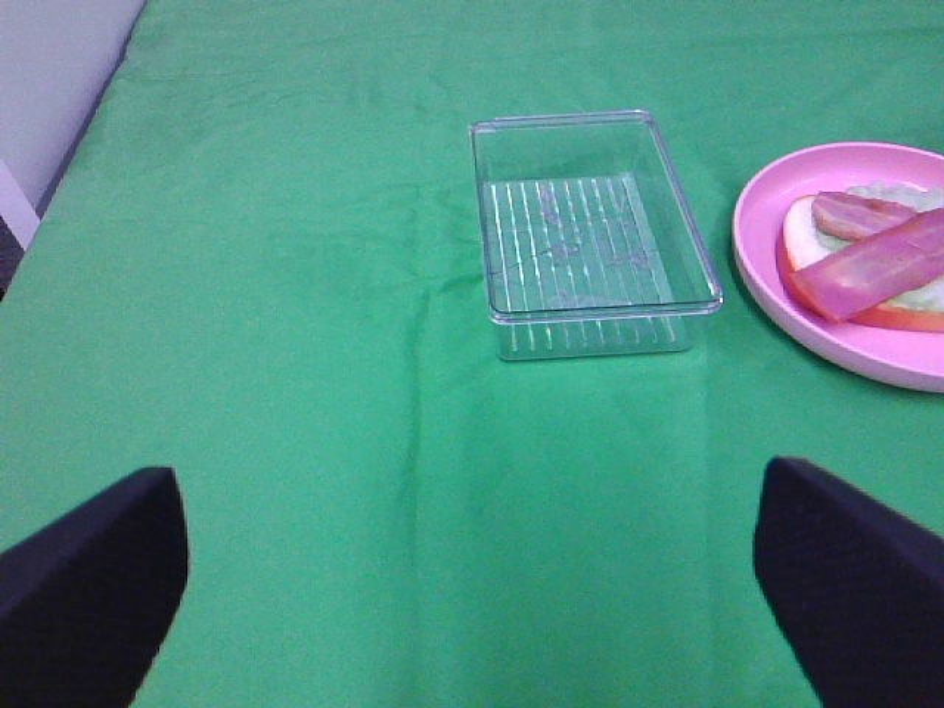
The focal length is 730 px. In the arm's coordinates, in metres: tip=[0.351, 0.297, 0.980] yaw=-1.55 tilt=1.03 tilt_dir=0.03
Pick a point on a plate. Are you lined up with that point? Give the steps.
Plate: pixel (906, 360)
Spot straight below the gripper: below the picture
Error right in the picture: about 0.261 m
Error up in the picture: about 0.202 m
Picture right, in the arm's axes = (cos(yaw), sin(yaw)) = (cos(-1.55), sin(-1.55)) = (0.021, -1.000)
Picture up, in the arm's axes = (-sin(yaw), cos(yaw)) = (1.000, 0.021)
Move = error right * picture right + error up * picture up = 0.261 * (0.021, -1.000) + 0.202 * (1.000, 0.021) = (0.207, -0.257) m
Target = tip + move = (0.351, 0.297) + (0.207, -0.257) = (0.558, 0.040) m
Length of the move = sqrt(0.207^2 + (-0.257)^2) = 0.330 m
Lined up (within 0.02 m)? 0.330 >= 0.02, so no
